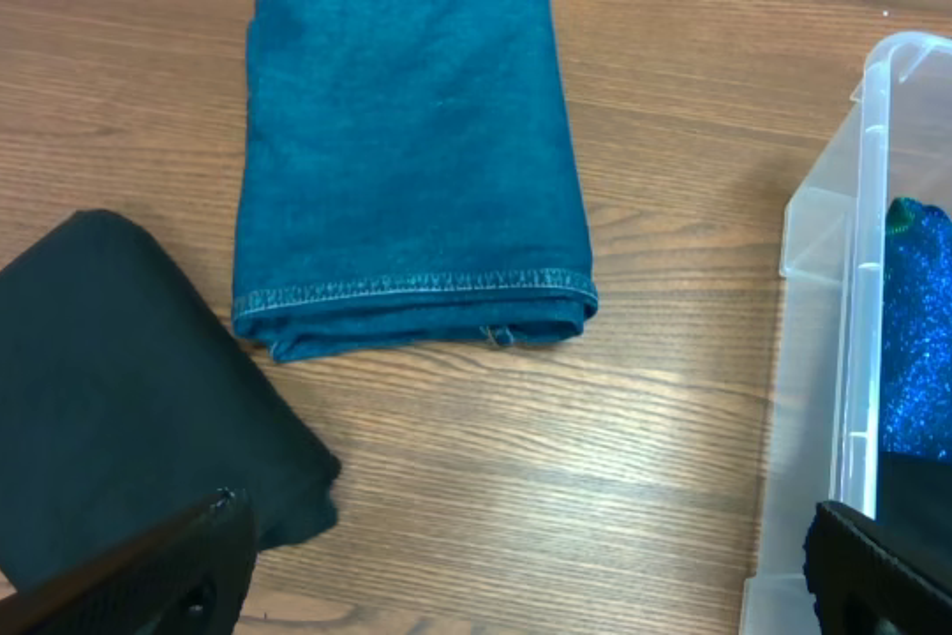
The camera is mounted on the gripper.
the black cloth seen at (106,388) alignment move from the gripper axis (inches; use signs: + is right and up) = -9.1, -3.9
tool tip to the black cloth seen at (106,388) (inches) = 12.4
